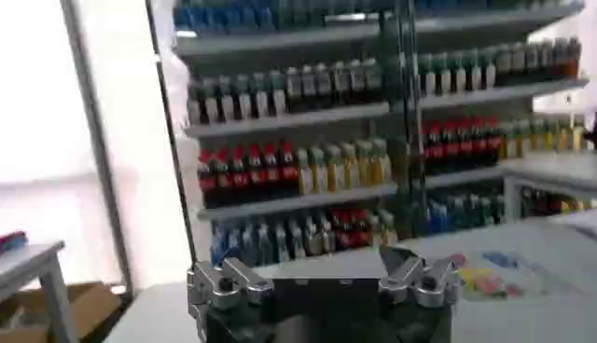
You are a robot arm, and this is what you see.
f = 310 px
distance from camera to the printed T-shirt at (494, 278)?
0.46 metres
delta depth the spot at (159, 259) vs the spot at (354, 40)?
0.60 metres
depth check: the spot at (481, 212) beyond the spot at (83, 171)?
no
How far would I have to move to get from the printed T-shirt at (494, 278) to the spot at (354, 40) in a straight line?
1.20 metres
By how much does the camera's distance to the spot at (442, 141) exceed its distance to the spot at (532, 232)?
0.83 metres
